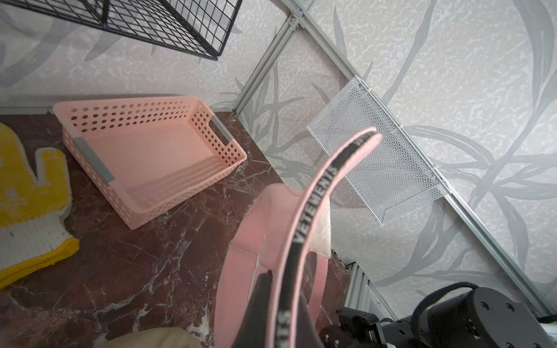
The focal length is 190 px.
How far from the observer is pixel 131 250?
325mm

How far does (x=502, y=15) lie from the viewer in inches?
17.03

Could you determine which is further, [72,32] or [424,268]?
[424,268]

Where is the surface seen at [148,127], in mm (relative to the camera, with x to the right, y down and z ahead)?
(-307, -101, 464)

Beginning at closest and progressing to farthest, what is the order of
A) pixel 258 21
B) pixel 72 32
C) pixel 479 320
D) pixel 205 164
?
pixel 479 320, pixel 72 32, pixel 205 164, pixel 258 21

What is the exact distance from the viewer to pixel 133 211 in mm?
285

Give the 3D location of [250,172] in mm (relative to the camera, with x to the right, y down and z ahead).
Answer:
(-87, 0, 627)

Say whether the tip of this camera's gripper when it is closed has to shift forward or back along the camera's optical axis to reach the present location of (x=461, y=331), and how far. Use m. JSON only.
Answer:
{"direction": "forward", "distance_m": 0.084}

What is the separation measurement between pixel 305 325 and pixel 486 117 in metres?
0.675

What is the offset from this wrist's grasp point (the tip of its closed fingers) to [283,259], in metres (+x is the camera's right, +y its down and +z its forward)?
(0.002, -0.026, -0.035)

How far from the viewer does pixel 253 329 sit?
2.44 inches

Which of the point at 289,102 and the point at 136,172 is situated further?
the point at 289,102

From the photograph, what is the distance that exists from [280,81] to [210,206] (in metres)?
0.490

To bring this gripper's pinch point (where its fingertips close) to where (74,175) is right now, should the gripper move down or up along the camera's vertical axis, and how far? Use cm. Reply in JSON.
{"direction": "up", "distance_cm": 4.6}

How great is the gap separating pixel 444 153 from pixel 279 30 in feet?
1.975

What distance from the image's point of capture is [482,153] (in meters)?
0.496

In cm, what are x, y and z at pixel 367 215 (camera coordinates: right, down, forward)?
(31.1, 13.5, 67.1)

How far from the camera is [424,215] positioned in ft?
1.938

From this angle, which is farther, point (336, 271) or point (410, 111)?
point (336, 271)

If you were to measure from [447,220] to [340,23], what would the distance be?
0.622 metres

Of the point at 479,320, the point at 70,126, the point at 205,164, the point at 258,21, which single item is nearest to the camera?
the point at 479,320

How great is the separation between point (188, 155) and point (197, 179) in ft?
0.235

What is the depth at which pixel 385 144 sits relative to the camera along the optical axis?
57.6 cm

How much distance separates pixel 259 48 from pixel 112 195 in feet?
1.892

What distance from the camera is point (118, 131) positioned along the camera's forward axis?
41.0 cm

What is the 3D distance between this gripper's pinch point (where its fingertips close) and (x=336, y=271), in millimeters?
626

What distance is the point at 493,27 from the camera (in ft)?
1.451
